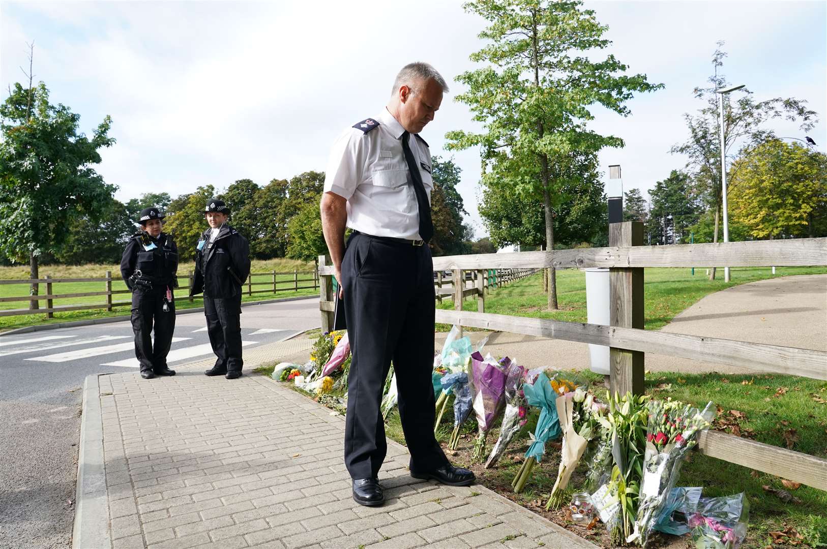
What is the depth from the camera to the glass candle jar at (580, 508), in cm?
293.0
